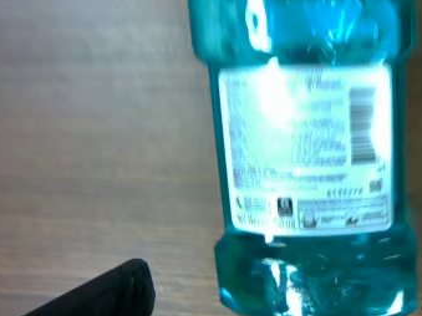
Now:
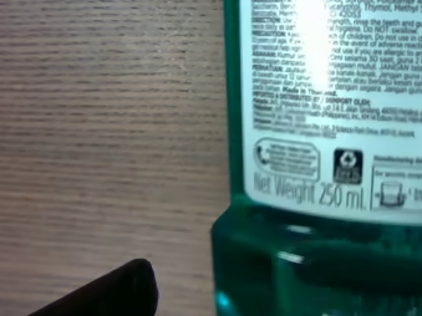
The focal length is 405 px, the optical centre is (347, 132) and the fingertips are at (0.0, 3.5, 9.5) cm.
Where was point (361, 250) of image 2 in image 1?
[296, 252]
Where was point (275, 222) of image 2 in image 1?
[250, 240]
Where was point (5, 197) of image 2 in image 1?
[34, 221]
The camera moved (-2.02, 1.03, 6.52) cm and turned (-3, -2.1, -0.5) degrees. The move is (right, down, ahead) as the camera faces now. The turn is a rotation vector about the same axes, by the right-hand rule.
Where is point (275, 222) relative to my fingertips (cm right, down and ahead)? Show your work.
In image 1: (250, 240)
Lens distortion: small
With the camera's turn undone = (250, 240) rotated by (3, 2.1, 0.5) degrees = (266, 216)
Shift in x = 266 − 275 = -9 px, too small to triangulate
Depth by eye ≈ 7.5 cm
Right of the camera = (x − centre x) × depth ÷ focal length = (275 − 347) × 7.5 ÷ 405 = -1.3 cm
Down from the camera = (y − centre y) × depth ÷ focal length = (222 − 132) × 7.5 ÷ 405 = 1.7 cm
Offset = (right, down, depth) − fingertips = (-1.3, 1.7, 7.5) − (0.0, 3.5, 9.5) = (-1.3, -1.8, -2.0) cm
Is that point where the fingertips would close? no
